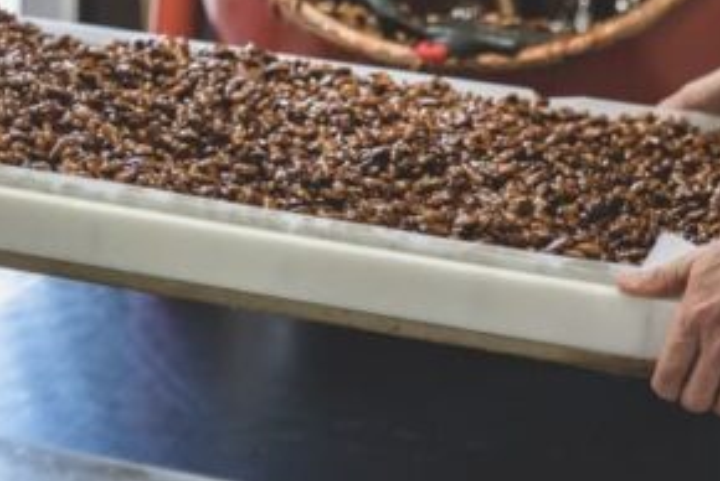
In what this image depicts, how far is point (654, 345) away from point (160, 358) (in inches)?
50.7

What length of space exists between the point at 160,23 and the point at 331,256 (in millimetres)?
1562

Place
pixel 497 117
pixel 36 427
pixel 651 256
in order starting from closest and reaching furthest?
pixel 651 256
pixel 497 117
pixel 36 427

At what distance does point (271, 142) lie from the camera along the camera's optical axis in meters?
2.20

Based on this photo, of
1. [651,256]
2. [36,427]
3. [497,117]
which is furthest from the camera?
[36,427]

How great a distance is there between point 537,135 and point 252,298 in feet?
1.48

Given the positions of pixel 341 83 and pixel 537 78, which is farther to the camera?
pixel 537 78

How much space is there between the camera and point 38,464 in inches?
51.0

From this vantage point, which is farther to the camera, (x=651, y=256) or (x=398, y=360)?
(x=398, y=360)

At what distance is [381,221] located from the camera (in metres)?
2.01

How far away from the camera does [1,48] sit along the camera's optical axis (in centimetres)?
250

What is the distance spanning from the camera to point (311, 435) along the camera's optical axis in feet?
9.37

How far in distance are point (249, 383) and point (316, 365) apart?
0.14m

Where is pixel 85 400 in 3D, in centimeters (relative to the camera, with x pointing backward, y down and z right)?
(-285, 21, -36)

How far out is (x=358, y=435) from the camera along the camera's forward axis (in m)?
2.86

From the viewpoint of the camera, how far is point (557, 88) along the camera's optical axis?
2.97 m

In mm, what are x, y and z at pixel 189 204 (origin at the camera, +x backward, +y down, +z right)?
(-2009, -33, -155)

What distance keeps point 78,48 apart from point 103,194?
20.6 inches

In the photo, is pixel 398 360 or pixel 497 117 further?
pixel 398 360

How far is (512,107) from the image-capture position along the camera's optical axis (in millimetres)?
2372

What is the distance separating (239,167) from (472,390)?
102 cm

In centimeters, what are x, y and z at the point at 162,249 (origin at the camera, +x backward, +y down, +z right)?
(-198, 1, -18)

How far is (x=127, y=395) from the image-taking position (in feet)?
9.50
